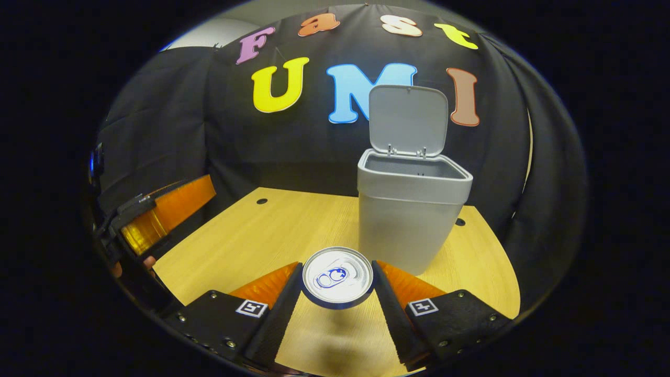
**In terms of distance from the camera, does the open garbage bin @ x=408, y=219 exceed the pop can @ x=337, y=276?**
yes

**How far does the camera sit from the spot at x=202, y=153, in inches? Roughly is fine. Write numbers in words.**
twenty-eight inches

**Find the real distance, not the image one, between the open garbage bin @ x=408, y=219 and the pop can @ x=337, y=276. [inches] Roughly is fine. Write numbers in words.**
eight inches

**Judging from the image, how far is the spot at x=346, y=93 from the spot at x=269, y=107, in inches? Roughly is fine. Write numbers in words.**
fourteen inches

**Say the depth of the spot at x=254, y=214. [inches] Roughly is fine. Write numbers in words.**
twenty-four inches

